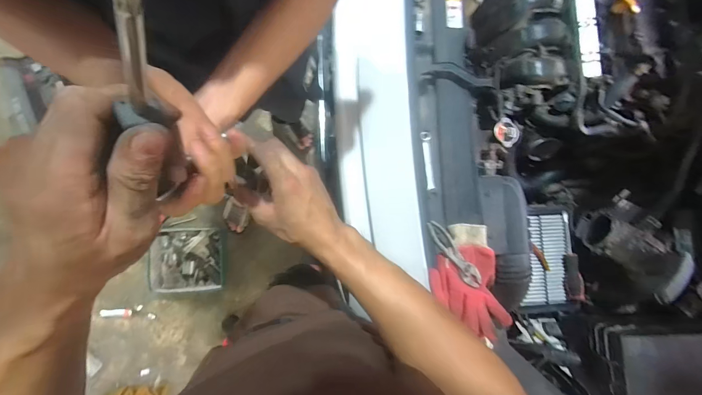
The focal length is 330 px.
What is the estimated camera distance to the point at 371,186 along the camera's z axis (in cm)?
63.3

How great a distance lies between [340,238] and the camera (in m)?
0.378

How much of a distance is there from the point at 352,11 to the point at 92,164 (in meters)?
0.631

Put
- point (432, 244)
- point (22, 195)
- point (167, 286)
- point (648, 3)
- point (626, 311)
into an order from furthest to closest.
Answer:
point (167, 286)
point (626, 311)
point (648, 3)
point (432, 244)
point (22, 195)

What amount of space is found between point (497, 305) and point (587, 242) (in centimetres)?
30.7

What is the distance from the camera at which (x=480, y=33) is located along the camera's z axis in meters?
0.849

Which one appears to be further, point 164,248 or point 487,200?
point 164,248

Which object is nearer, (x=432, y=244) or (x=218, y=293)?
(x=432, y=244)

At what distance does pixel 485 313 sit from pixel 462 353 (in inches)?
10.67

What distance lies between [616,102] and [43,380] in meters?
0.943

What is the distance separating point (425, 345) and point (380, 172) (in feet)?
1.144

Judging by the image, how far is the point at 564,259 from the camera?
0.762 metres

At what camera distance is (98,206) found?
165mm

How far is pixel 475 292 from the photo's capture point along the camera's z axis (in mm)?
580

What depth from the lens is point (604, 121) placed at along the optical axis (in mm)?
680

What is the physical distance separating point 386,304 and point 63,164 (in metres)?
0.298

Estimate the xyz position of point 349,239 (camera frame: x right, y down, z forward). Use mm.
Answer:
(-2, 48, 383)

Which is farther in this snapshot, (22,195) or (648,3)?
(648,3)

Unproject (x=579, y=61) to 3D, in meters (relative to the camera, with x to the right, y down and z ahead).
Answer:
(0.479, -0.285, 0.695)

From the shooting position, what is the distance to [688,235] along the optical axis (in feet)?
2.428

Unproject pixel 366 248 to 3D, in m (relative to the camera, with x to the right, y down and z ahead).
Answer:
(0.018, 0.059, 0.382)

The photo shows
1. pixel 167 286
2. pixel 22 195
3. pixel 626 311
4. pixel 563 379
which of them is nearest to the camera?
pixel 22 195

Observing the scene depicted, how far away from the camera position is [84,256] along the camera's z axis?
16.7 cm
